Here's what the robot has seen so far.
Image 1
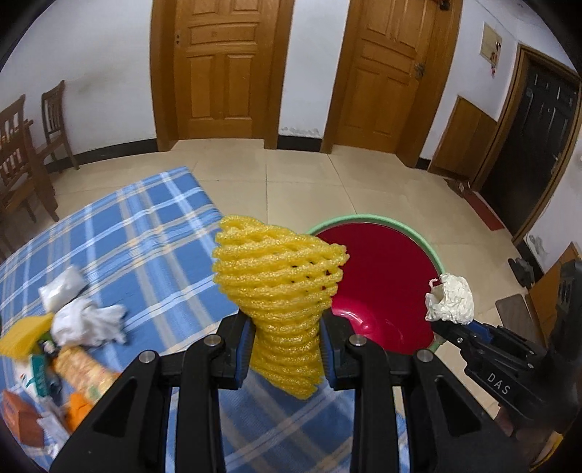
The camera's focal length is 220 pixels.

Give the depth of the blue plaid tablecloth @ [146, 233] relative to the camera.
That's 241 millimetres.
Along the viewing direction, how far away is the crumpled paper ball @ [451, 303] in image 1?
I'd say 133 millimetres.
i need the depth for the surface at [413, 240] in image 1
About 310 millimetres.
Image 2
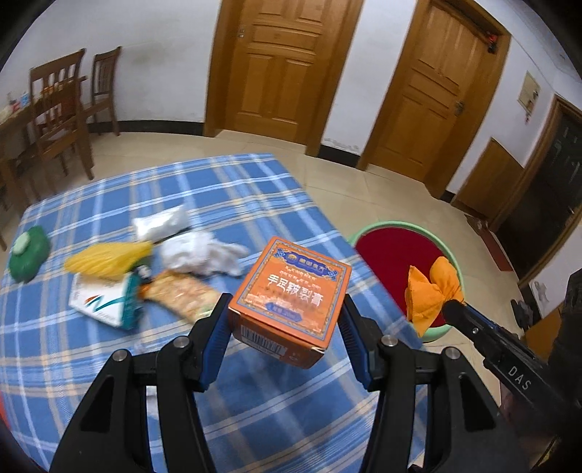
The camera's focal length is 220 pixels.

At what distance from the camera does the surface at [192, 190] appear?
I'd say 317 millimetres.
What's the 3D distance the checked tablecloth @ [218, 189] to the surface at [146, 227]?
Best guess: 138 millimetres.
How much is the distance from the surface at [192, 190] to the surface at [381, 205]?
They're about 1430 millimetres apart.
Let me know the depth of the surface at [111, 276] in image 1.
The surface at [111, 276] in image 1 sits about 193 millimetres away.
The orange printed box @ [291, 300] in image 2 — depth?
I'd estimate 90 millimetres.
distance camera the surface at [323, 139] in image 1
Depth: 1625 millimetres.
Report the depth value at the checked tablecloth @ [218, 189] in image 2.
Roughly 331 millimetres.
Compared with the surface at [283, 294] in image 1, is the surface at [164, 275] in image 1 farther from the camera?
Yes.
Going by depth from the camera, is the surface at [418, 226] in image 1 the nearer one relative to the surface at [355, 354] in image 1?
No.
